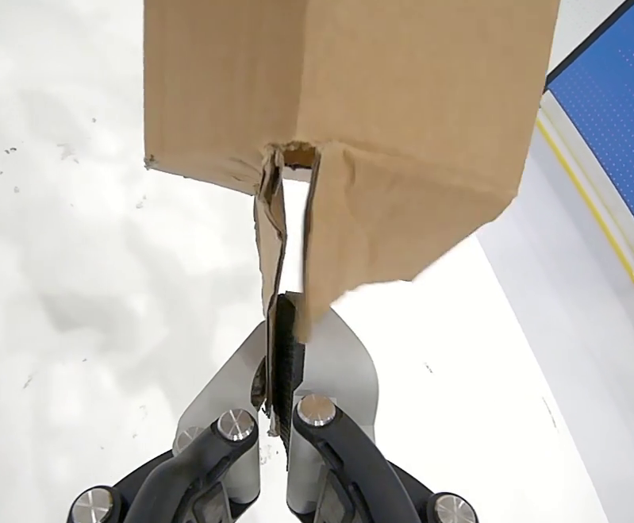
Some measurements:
The carton at (359, 48) is how far from the camera? I need it in millimeters. 80
Checking: how far is the spot at (596, 399) from my camera right now? I need it in millimeters. 1573
Taking the spot at (524, 327) as the closer one, how much farther is the spot at (603, 170)? I need it in millimeters. 900
Estimate the camera's range to the spot at (224, 32). I need it in millimeters. 86
i need the depth for the spot at (328, 425)
I need it in millimeters. 74
camera to the spot at (366, 52) distance pls
I need it in millimeters. 81
In this picture, how far from the camera is the spot at (235, 124)? I need it in millimeters. 88
